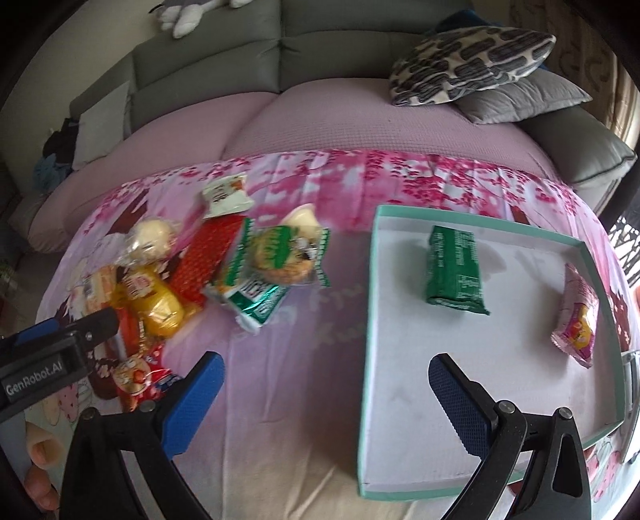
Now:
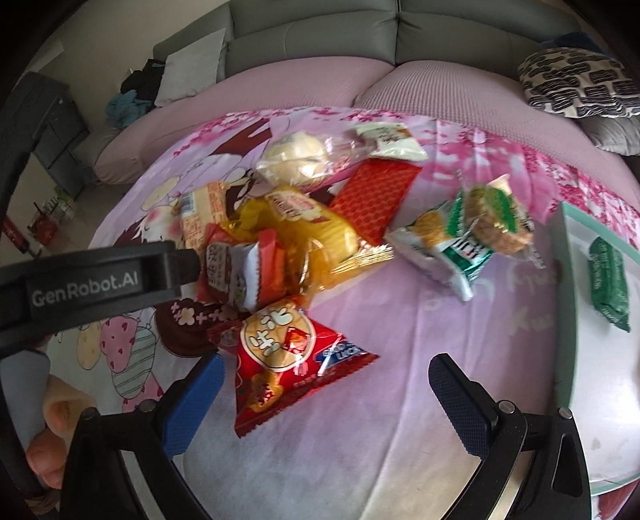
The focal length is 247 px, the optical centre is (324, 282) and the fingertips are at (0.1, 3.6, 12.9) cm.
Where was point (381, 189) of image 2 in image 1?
[208, 249]
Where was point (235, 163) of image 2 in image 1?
[121, 241]
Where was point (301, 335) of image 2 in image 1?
[141, 373]
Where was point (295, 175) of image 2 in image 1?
[143, 258]
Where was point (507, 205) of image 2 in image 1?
[286, 240]
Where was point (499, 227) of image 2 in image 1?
[264, 267]
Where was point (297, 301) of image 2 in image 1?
[143, 352]
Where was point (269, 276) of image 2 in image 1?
[129, 337]
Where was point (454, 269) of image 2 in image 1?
[237, 310]
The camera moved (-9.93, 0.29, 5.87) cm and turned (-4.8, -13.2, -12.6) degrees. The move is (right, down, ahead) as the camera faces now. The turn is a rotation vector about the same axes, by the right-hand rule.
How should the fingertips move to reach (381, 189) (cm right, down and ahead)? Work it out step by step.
In image 1: (208, 249)
Lens distortion: too large to triangulate
Depth by eye ≈ 19.3 cm
Right of the camera ≈ 4.7 cm
Down from the camera ≈ -7.8 cm
From the fingertips = (right, down, depth) - fingertips = (4.7, -7.8, 19.3) - (0.1, 3.6, 12.9) = (4.6, -11.4, 6.4) cm
Between the fingers? no
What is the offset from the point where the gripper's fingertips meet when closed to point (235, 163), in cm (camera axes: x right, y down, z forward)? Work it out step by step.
In image 1: (121, 241)
Lens distortion: too large to triangulate
Depth by eye ≈ 25.6 cm
Right of the camera ≈ -10.8 cm
Down from the camera ≈ -14.3 cm
From the fingertips = (right, down, depth) - fingertips = (-10.8, -14.3, 25.6) - (0.1, 3.6, 12.9) = (-10.9, -17.9, 12.7) cm
Between the fingers? no
